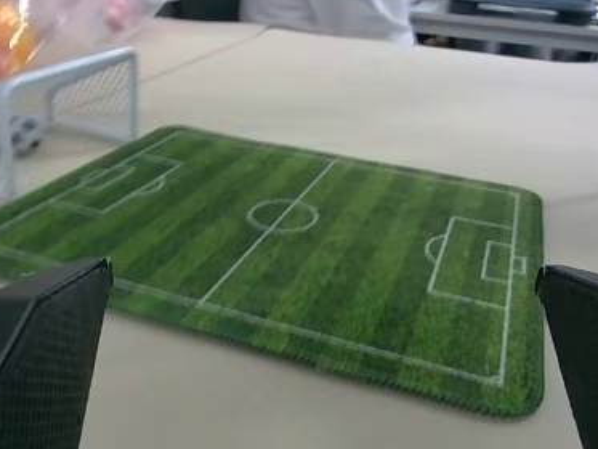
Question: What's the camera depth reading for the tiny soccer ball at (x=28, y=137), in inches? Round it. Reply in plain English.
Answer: Its depth is about 13 in.

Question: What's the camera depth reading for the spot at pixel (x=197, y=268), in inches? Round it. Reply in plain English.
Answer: Its depth is about 10 in.

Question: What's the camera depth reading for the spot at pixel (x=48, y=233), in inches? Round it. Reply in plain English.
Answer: Its depth is about 10 in.

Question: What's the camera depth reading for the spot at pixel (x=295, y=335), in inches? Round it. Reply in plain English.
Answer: Its depth is about 8 in.

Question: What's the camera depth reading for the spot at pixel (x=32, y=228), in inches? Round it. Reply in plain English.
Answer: Its depth is about 10 in.

